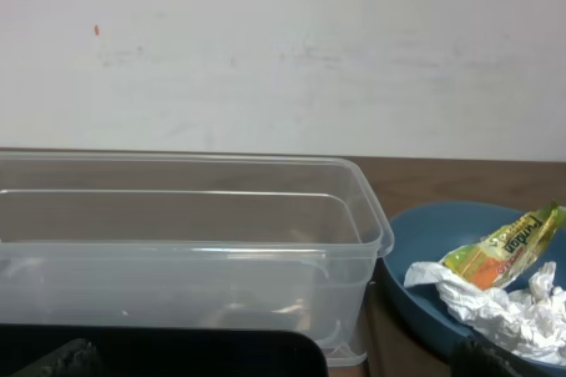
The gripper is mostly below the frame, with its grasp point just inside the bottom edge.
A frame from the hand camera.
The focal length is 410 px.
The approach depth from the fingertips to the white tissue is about 5.6 inches.
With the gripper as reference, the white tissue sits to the right.
